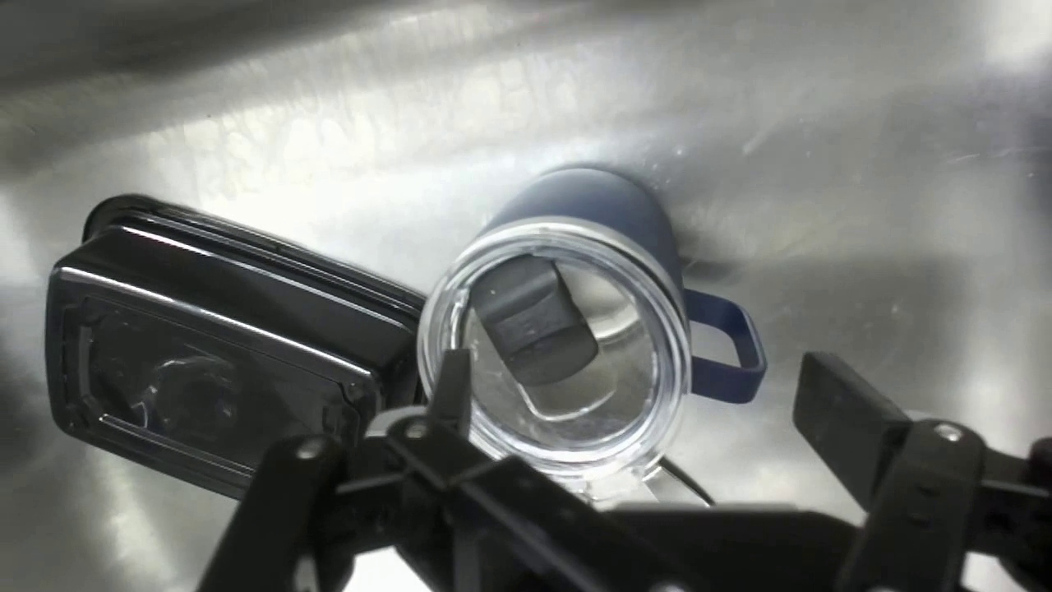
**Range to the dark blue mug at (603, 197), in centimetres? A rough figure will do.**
~23 cm.

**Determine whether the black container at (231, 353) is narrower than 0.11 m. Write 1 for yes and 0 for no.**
0

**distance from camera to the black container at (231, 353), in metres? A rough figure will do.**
~0.29 m.

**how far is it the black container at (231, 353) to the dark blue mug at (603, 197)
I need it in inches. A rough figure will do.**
~8 in.

